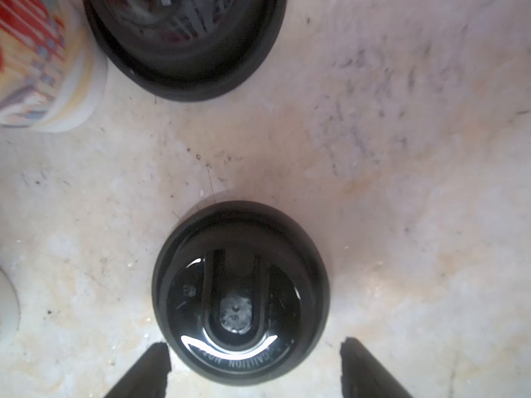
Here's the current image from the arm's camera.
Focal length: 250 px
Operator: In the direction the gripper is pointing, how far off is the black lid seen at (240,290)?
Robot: 0.020 metres.
